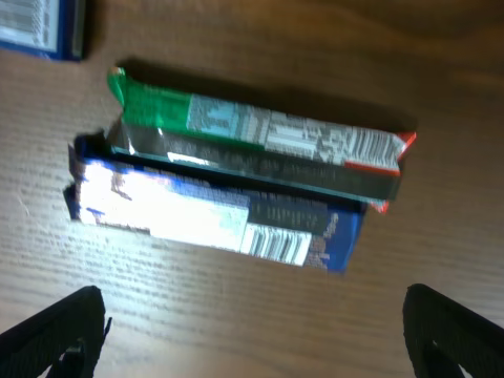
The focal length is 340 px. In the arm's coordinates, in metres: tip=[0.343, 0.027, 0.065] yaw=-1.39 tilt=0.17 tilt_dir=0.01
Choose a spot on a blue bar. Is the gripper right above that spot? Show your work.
Blue bar: pixel (200, 214)
Where the gripper would land: (245, 232)
Gap right in the picture ≈ -0.020 m
Gap up in the picture ≈ 0.008 m
Picture right, in the arm's axes = (cos(yaw), sin(yaw)) = (cos(-1.39), sin(-1.39)) = (0.180, -0.984)
Picture up, in the arm's axes = (-sin(yaw), cos(yaw)) = (0.984, 0.180)
Move = gap right × picture right + gap up × picture up = -0.020 × (0.180, -0.984) + 0.008 × (0.984, 0.180) = (0.004, 0.021) m
Target = tip + move = (0.343, 0.027) + (0.004, 0.021) = (0.347, 0.048) m
Length of the move = √(0.004² + 0.021²) = 0.021 m
Lined up (within 0.02 m)? 0.021 ≥ 0.02, so no
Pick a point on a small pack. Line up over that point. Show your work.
Small pack: pixel (21, 21)
Where the gripper would land: (245, 232)
Gap right in the picture ≈ -0.082 m
Gap up in the picture ≈ 0.084 m
Picture right, in the arm's axes = (cos(yaw), sin(yaw)) = (cos(-1.39), sin(-1.39)) = (0.180, -0.984)
Picture up, in the arm's axes = (-sin(yaw), cos(yaw)) = (0.984, 0.180)
Move = gap right × picture right + gap up × picture up = -0.082 × (0.180, -0.984) + 0.084 × (0.984, 0.180) = (0.068, 0.096) m
Target = tip + move = (0.343, 0.027) + (0.068, 0.096) = (0.411, 0.123) m
Length of the move = √(0.068² + 0.096²) = 0.118 m
Lined up before moving (within 0.02 m)? 0.118 ≥ 0.02, so no
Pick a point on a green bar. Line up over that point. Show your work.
Green bar: pixel (263, 120)
Where the gripper would land: (245, 232)
Gap right in the picture ≈ 0.007 m
Gap up in the picture ≈ 0.049 m
Picture right, in the arm's axes = (cos(yaw), sin(yaw)) = (cos(-1.39), sin(-1.39)) = (0.180, -0.984)
Picture up, in the arm's axes = (-sin(yaw), cos(yaw)) = (0.984, 0.180)
Move = gap right × picture right + gap up × picture up = 0.007 × (0.180, -0.984) + 0.049 × (0.984, 0.180) = (0.049, 0.002) m
Target = tip + move = (0.343, 0.027) + (0.049, 0.002) = (0.392, 0.029) m
Length of the move = √(0.049² + 0.002²) = 0.049 m
Lined up before moving (within 0.02 m)? 0.049 ≥ 0.02, so no
